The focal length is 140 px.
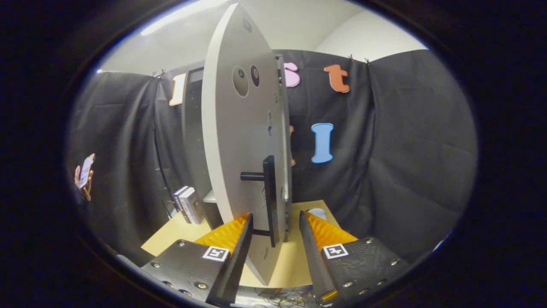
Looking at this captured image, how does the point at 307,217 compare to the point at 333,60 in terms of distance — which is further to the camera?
the point at 333,60

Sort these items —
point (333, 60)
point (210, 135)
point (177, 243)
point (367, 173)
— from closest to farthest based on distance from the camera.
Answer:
point (177, 243), point (210, 135), point (333, 60), point (367, 173)

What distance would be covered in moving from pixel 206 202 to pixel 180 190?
1.073 ft

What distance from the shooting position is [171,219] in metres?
0.672

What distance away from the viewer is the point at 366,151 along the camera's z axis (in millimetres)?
831

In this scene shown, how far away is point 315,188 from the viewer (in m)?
0.927

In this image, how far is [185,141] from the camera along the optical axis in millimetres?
427

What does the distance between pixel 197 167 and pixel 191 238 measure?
50.4cm

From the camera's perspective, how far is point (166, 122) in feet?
2.327

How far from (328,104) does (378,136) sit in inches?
16.61

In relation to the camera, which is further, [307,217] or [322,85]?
[322,85]

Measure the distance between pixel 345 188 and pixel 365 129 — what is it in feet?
1.633

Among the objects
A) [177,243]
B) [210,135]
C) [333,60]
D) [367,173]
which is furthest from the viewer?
[367,173]

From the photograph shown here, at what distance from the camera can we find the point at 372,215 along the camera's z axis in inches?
30.87

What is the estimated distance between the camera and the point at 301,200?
963mm

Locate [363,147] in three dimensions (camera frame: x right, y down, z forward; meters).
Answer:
(0.597, -0.094, 0.835)

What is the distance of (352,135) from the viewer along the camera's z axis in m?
0.802

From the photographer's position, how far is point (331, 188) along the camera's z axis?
3.034 ft

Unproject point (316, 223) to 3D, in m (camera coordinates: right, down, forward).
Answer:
(0.037, 0.067, 0.112)

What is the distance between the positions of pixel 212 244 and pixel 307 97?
0.852m

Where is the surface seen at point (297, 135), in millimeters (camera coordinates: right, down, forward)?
(124, -164, 809)

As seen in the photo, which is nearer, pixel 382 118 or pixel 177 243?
pixel 177 243

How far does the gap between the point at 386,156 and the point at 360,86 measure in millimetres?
566
